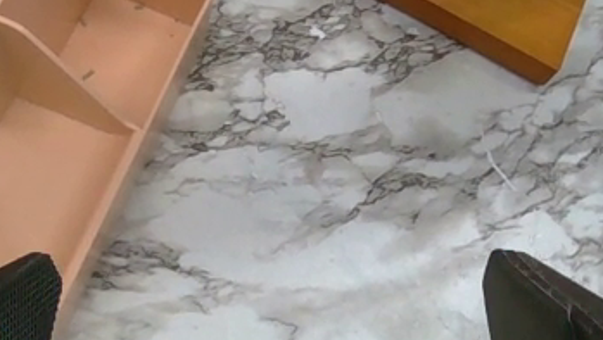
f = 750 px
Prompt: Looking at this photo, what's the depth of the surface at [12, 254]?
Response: 30.4 cm

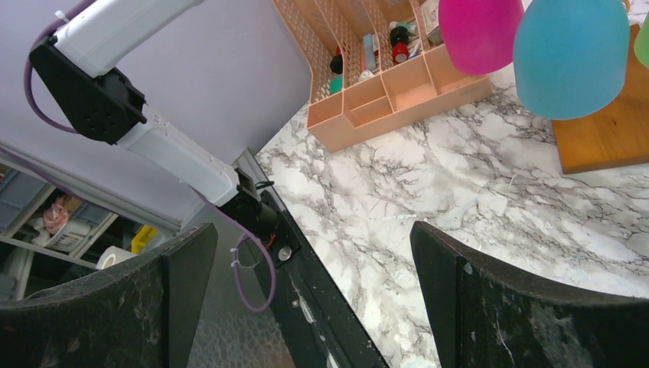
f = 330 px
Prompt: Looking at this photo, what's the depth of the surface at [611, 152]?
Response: 39.5 cm

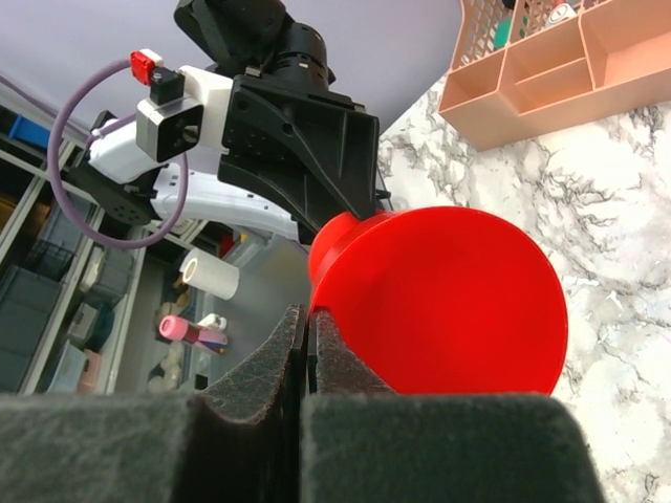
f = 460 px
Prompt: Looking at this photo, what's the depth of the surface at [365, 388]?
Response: 7.9 cm

